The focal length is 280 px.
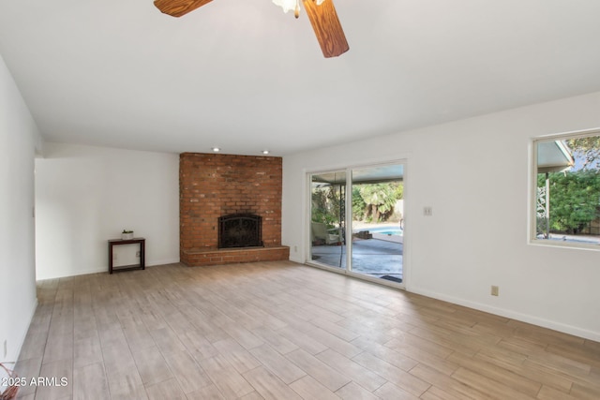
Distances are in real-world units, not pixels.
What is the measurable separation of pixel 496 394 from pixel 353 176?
3.48 m

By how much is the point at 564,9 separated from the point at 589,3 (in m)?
0.09

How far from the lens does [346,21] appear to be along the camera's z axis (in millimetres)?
1533

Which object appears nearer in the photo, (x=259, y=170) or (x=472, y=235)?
(x=472, y=235)

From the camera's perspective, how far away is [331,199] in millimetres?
5328

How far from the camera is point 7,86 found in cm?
209

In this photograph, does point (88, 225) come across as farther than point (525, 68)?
Yes

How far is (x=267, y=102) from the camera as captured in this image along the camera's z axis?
2.80 m

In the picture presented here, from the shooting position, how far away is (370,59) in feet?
6.39

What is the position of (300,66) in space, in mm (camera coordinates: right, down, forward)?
(3, -987, 2059)

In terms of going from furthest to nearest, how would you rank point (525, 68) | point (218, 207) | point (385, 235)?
1. point (218, 207)
2. point (385, 235)
3. point (525, 68)

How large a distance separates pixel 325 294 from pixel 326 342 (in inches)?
50.9

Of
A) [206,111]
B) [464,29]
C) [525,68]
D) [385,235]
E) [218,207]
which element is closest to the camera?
[464,29]

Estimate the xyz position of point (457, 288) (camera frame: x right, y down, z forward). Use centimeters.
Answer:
(195, 110, 346)

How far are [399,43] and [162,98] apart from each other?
7.17 feet

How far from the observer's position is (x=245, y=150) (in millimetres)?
5348

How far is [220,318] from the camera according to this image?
3.06m

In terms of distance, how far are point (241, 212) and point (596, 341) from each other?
17.7 feet

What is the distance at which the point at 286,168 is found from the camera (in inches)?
244

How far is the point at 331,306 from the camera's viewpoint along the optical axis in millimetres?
3377

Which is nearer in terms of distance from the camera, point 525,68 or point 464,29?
point 464,29

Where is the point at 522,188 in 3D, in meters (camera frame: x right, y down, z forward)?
(2.38, -0.12, 2.96)

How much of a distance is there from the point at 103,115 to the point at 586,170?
522cm
